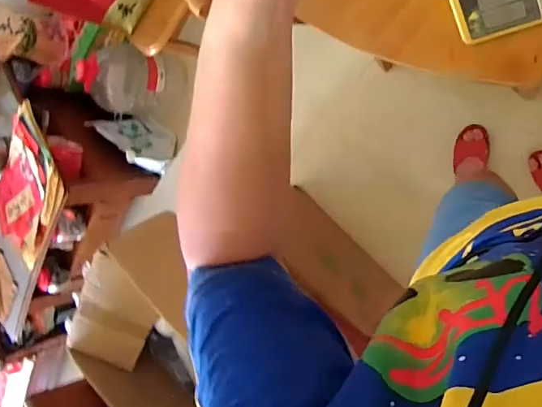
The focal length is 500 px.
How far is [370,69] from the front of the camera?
146.0cm

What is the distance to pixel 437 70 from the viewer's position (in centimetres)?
64.0

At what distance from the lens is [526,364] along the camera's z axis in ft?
0.740

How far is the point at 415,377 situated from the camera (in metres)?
0.268

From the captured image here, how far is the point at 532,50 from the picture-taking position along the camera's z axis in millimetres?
562

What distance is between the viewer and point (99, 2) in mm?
1186

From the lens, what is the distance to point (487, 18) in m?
0.558
